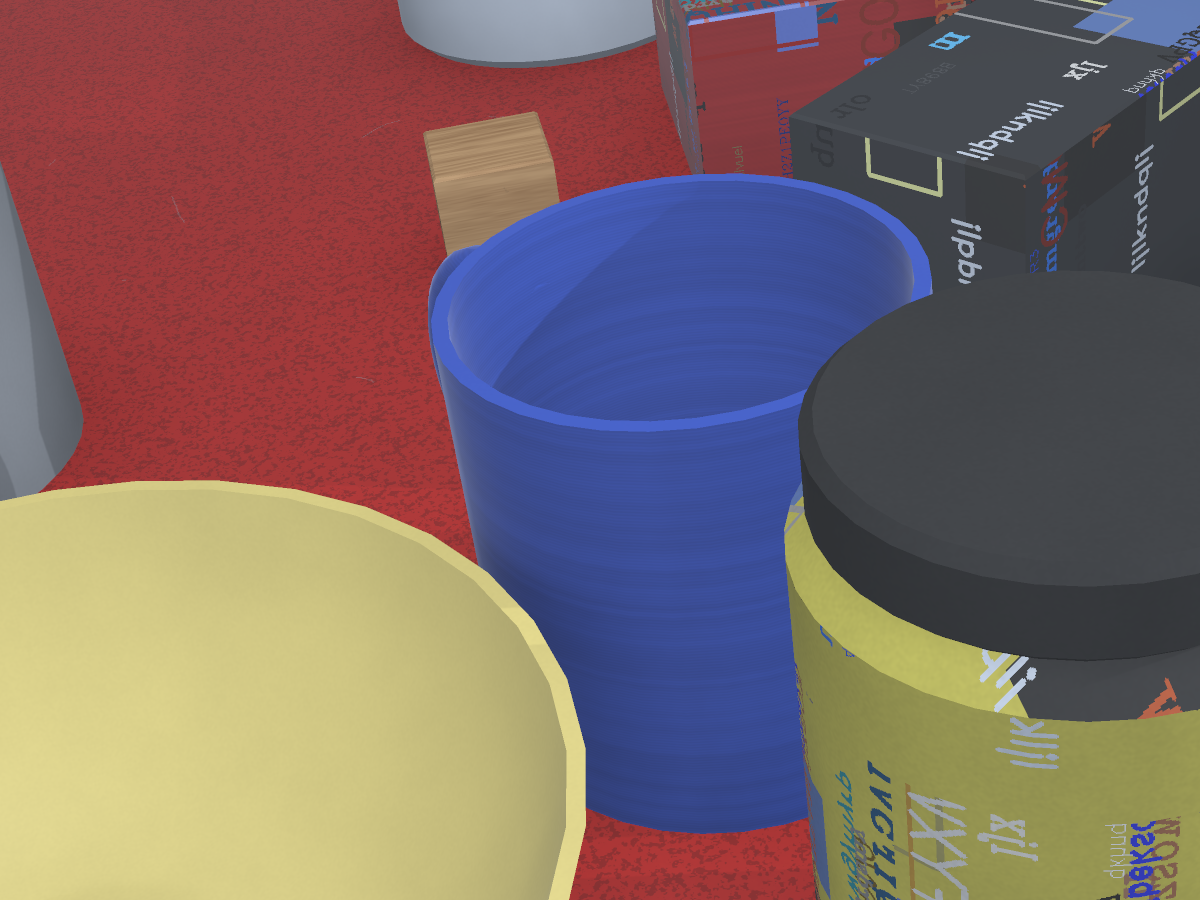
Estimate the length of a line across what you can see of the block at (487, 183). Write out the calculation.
Actual span ≈ 3.3 cm
Endpoints: (435, 194), (554, 171)
Span in pixels = √((554 - 435)² + (194 - 171)²) = 121 px
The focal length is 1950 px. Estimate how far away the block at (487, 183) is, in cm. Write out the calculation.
Distance from the camera = focal length · actual span / span in pixels = 1950 · 3.3 / 121 = 53.2 cm
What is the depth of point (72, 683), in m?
0.386
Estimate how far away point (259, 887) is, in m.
0.361
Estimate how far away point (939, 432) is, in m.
0.247
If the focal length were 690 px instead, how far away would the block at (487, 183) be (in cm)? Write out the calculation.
Distance from the camera = focal length · actual span / span in pixels = 690 · 3.3 / 121 = 18.8 cm
